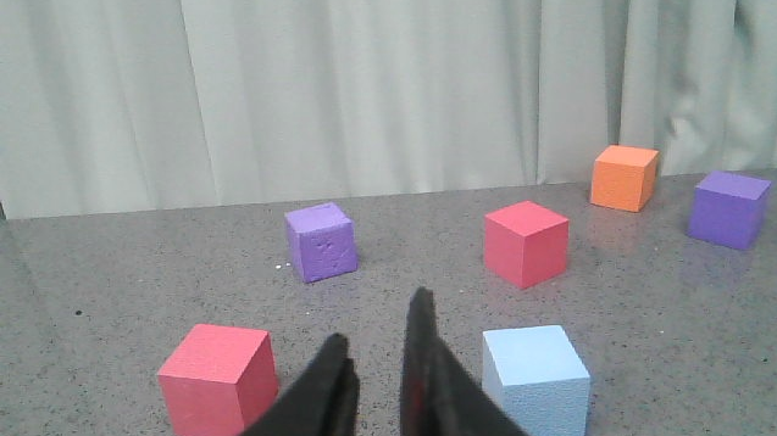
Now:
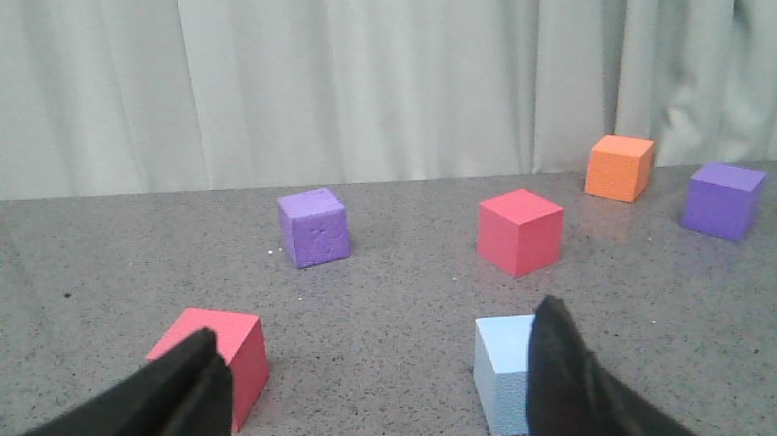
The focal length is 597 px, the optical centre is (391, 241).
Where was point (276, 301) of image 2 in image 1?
[284, 315]
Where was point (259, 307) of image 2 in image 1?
[267, 322]
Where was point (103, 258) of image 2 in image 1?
[113, 275]
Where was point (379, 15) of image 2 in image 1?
[383, 31]
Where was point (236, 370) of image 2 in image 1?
[245, 386]
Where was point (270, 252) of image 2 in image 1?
[278, 267]
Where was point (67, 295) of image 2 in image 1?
[78, 312]
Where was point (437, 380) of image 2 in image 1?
hidden
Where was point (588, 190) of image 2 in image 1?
[593, 201]
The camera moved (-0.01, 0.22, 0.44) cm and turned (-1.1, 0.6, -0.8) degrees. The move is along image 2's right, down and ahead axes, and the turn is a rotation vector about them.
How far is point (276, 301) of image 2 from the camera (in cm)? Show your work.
Same point in image 1: (284, 315)
Lens distortion: small
Without the rotation = (284, 315) rotated by (1.1, -0.6, 0.8) degrees = (277, 302)
Shift in x = 277 - 276 = 1 px, too small to triangulate
Depth by eye ~ 57.9 cm
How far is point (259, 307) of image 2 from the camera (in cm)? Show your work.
Same point in image 1: (267, 322)
Lens distortion: small
Without the rotation = (267, 322) rotated by (1.1, -0.6, 0.8) degrees = (260, 309)
Shift in y = 309 - 307 = 2 px, too small to triangulate
Depth by eye ~ 57.0 cm
